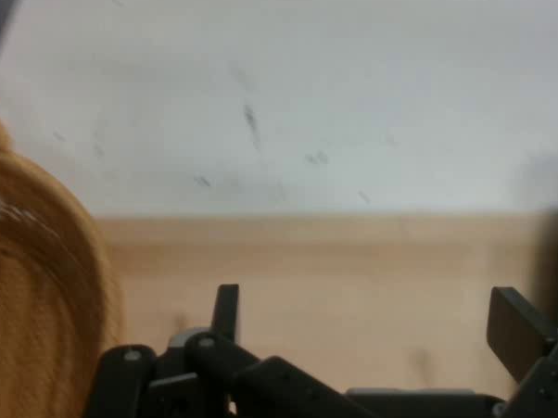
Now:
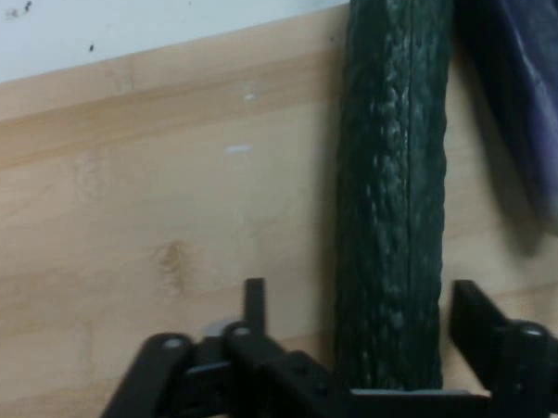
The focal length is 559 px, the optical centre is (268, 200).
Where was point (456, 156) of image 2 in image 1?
out of view
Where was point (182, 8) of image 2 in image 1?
[443, 180]
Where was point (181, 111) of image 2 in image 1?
[444, 255]
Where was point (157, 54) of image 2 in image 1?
[432, 213]
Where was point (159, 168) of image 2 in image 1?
[427, 290]
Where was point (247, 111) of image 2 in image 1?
[489, 265]
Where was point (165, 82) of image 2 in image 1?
[435, 233]
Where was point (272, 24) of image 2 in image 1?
[511, 209]
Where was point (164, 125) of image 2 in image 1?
[432, 262]
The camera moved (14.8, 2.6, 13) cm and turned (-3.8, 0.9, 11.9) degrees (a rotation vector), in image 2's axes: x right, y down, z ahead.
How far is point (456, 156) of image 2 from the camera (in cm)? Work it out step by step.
In image 1: out of view, so can't triangulate
Depth ≈ 22.6 cm
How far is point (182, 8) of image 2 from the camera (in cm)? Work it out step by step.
In image 1: (443, 180)
Lens distortion: small
Without the rotation = (443, 180) rotated by (3.8, -0.9, -11.9) degrees = (423, 108)
Disparity in x = 423 − 182 = 241 px
Pixels from centre = 423 − 268 = 155 px
Depth = (focal length × move right − pixels from centre × move ahead) ÷ disparity = (559 × 14.8 − 155 × 13) ÷ 241 = (8273.2 − 2015) ÷ 241 = 6258.2 ÷ 241 = 26.0 cm
